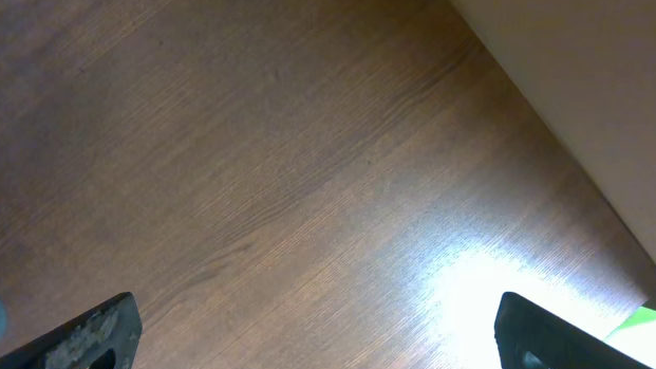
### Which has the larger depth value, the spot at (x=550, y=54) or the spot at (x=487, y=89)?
The spot at (x=487, y=89).

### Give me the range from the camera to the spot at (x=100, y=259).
37.8 cm.

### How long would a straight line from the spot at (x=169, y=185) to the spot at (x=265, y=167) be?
11.1 cm.

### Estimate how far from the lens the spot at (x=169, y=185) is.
38.7 cm.

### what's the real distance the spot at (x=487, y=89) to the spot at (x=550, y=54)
8.1 cm.

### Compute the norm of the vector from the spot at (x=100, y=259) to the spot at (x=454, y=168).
42.6 cm.

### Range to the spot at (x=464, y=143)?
42.4 cm.

